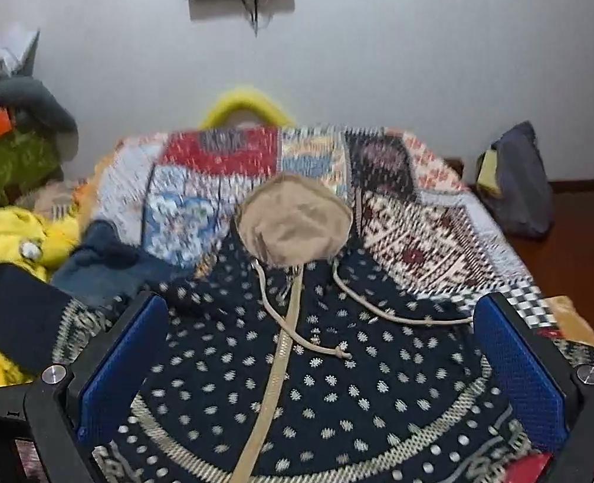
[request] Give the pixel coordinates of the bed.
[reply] <447, 230>
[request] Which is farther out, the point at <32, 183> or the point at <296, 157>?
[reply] The point at <32, 183>
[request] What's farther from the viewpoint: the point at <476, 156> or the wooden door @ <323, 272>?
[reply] Not visible
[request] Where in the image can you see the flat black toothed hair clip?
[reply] Can't see any flat black toothed hair clip
